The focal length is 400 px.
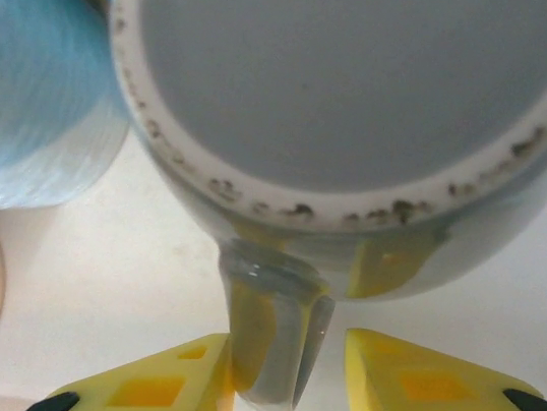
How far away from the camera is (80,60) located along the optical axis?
0.12m

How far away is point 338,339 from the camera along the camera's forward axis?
0.442 feet

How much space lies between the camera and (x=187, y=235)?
15.2cm

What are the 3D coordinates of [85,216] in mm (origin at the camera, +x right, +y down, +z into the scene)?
(-76, 4, 162)

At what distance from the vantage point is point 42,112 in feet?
0.38

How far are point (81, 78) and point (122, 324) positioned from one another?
3.55 inches

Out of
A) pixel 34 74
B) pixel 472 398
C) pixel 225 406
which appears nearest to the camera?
pixel 472 398

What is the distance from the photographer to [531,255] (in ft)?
0.40

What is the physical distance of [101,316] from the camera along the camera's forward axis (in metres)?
0.16

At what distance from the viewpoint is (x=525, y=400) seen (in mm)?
59

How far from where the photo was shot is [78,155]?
139 millimetres

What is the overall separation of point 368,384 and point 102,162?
128 mm

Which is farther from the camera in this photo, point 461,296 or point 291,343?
point 461,296

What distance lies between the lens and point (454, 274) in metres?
0.13

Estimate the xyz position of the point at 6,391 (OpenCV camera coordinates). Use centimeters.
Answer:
(-10.8, 7.5, 16.3)

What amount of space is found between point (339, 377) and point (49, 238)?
127mm

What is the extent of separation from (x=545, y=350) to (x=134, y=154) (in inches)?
6.24

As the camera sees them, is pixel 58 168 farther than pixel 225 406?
Yes

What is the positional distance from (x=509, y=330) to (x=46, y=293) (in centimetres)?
17.2

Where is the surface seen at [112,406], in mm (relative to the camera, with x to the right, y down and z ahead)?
(-25, 31, 62)

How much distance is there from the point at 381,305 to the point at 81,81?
121 mm

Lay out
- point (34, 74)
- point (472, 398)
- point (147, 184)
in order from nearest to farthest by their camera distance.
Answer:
point (472, 398) < point (34, 74) < point (147, 184)

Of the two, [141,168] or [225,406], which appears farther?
[141,168]
